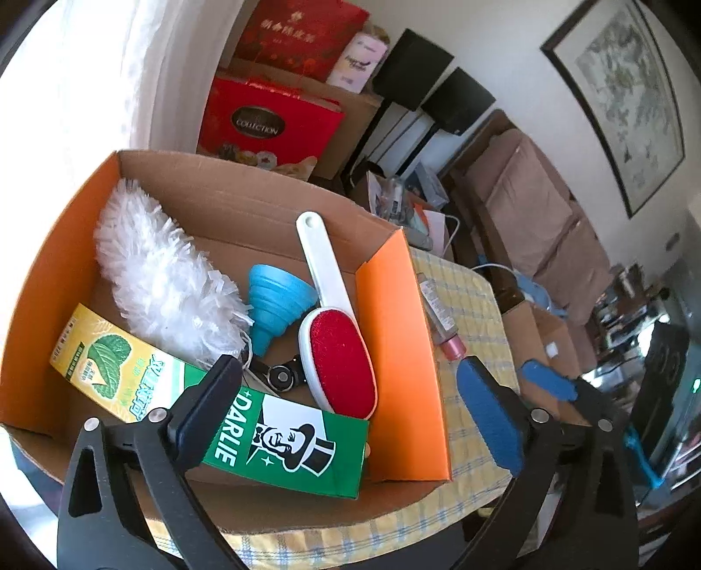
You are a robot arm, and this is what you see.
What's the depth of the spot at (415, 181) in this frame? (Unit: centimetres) Maybe 108.5 centimetres.
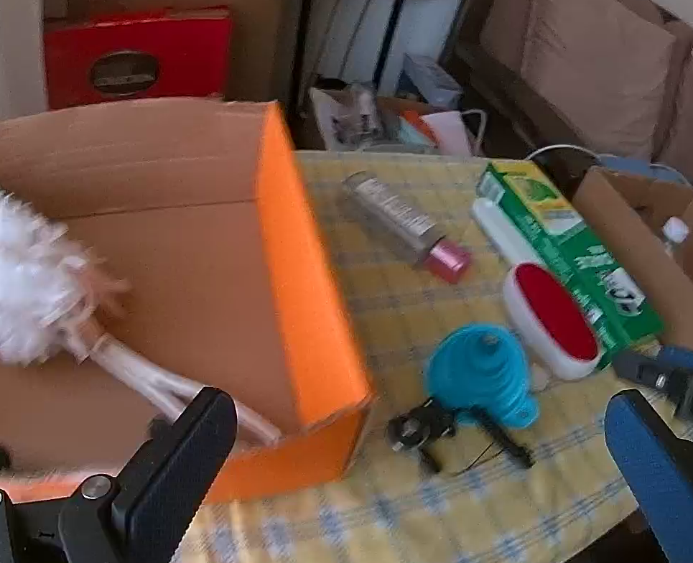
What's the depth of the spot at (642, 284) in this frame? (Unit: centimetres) Maybe 37.2 centimetres.
